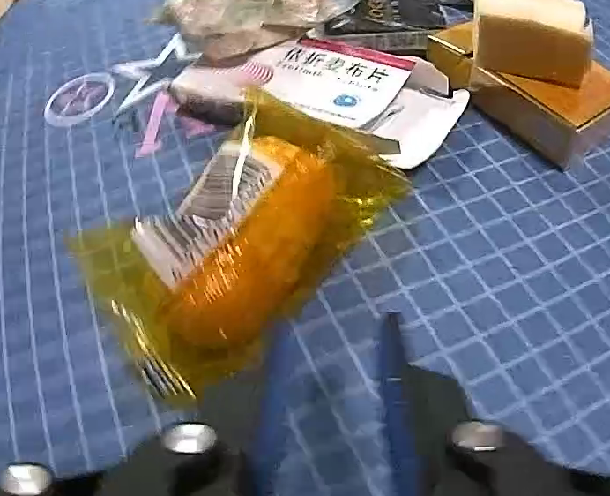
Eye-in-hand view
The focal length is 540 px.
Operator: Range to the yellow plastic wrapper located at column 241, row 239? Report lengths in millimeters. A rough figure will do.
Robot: 150 millimetres.
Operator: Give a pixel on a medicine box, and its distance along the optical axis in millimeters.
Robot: column 322, row 78, 232 millimetres
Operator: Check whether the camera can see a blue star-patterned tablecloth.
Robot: Yes.
